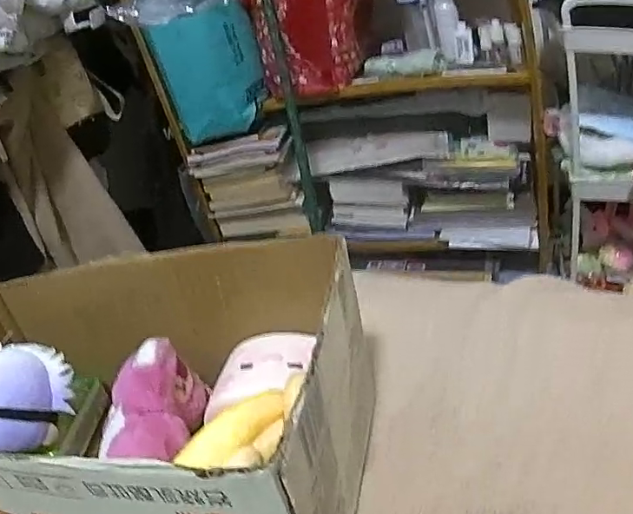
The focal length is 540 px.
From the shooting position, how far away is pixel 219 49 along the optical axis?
0.873 metres

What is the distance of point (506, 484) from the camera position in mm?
239

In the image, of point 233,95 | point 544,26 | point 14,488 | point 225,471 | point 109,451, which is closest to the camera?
point 225,471

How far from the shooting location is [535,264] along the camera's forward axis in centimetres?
102.1

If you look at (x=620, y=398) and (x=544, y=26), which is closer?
(x=620, y=398)

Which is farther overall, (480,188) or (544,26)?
(480,188)

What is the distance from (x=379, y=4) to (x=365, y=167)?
1.063ft

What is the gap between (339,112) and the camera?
98.2 cm

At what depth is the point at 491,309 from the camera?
1.182ft

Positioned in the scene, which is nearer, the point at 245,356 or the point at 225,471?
the point at 225,471

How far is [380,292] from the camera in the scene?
0.404m

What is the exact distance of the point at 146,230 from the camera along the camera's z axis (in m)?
1.150

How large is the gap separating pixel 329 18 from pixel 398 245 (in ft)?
1.492

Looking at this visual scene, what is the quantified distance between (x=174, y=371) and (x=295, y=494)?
0.118 m

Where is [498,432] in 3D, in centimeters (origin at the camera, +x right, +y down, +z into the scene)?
(10.1, 9.1, 26.9)

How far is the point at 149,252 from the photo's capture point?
1.168m

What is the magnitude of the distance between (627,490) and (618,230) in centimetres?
88.9

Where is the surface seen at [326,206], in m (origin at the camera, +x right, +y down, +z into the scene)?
(0.020, -0.101, 1.059)

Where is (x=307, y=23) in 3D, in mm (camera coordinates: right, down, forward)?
(-5, -404, 859)

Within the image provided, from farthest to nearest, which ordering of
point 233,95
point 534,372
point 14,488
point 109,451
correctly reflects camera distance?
point 233,95 > point 534,372 > point 109,451 > point 14,488

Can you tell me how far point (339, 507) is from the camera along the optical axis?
0.207 m

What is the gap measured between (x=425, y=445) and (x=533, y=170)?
2.625 feet

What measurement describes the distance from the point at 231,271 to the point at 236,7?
29.07 inches
